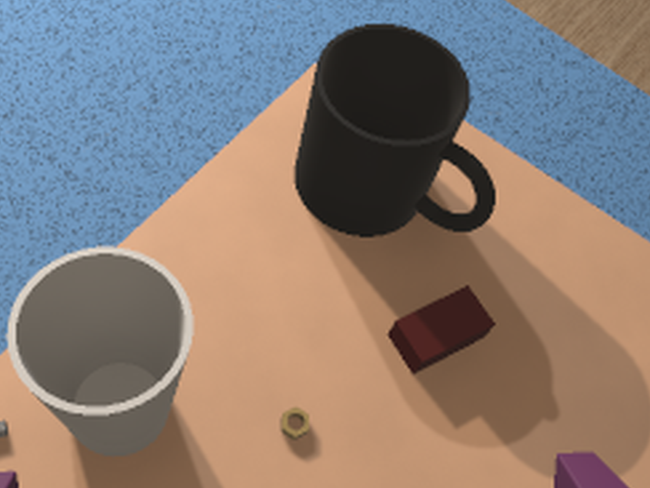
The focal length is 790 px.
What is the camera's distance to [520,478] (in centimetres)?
39.2

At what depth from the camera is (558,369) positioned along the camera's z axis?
424 millimetres

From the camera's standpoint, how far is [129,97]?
1.545 ft

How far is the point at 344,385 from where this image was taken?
0.401m

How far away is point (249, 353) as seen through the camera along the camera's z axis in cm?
40.1

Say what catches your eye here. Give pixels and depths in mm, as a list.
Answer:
- nut (297, 414): 385 mm
- block (440, 329): 404 mm
- mug (387, 102): 457 mm
- cup (102, 345): 365 mm

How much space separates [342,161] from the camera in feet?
1.293

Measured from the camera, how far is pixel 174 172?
1.476ft

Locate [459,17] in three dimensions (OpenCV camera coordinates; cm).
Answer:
(9.2, -15.5, 54.8)

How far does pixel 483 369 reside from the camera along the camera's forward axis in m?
0.417
